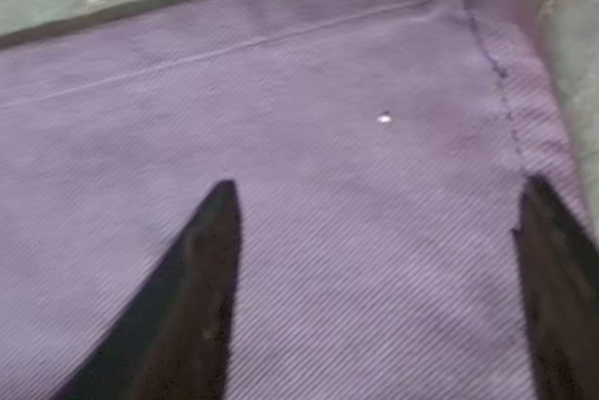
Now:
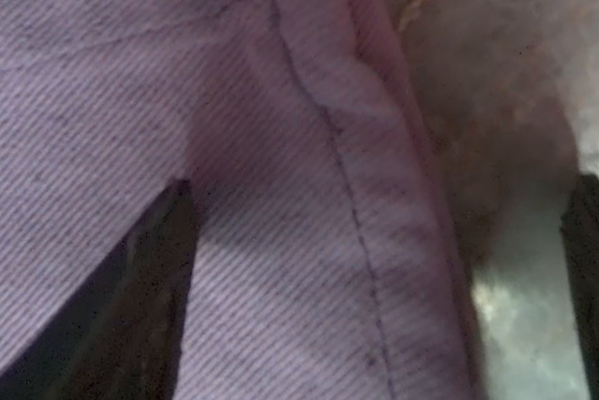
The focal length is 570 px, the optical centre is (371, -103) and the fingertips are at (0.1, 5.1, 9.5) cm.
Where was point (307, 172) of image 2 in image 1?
[481, 106]
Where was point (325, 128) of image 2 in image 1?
[495, 76]
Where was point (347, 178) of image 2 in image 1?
[509, 109]
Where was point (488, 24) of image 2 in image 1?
[597, 18]
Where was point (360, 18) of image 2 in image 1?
[520, 4]
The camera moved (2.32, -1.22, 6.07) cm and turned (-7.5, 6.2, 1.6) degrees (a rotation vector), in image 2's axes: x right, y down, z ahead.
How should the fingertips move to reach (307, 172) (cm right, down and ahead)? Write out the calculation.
In image 1: (481, 106)
Lens distortion: small
With the camera's turn undone = (481, 106) rotated by (7.5, -6.2, -1.6) degrees = (420, 20)
Disparity in y = 20 - 172 = -152 px
Pixels from centre = 20 - (-103) = 123 px
Depth = (focal length * move down - pixels from centre * move ahead) / disparity = (570 * (-1.22) - 123 * 6.07) / (-152) = (-695.4 - 746.61) / (-152) = -1442.01 / (-152) = 9.5 cm
Right of the camera ≈ -1.1 cm
Down from the camera ≈ 4.3 cm
Offset = (right, down, depth) - fingertips = (-1.1, 4.3, 9.5) - (0.1, 5.1, 9.5) = (-1.2, -0.8, 0.0) cm
Would closing now pinch that exact spot? yes
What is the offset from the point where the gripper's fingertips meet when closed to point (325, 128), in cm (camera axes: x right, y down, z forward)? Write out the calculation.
In image 1: (495, 76)
Lens distortion: small
With the camera's turn undone = (495, 76) rotated by (7.5, -6.2, -1.6) degrees = (432, -8)
Disparity in y = -8 - 128 = -136 px
Pixels from centre = -8 - (-103) = 95 px
Depth = (focal length * move down - pixels from centre * move ahead) / disparity = (570 * (-1.22) - 95 * 6.07) / (-136) = (-695.4 - 576.65) / (-136) = -1272.05 / (-136) = 9.4 cm
Right of the camera ≈ -0.8 cm
Down from the camera ≈ 3.5 cm
Offset = (right, down, depth) - fingertips = (-0.8, 3.5, 9.4) - (0.1, 5.1, 9.5) = (-0.9, -1.6, -0.1) cm
Would closing now pinch that exact spot? maybe
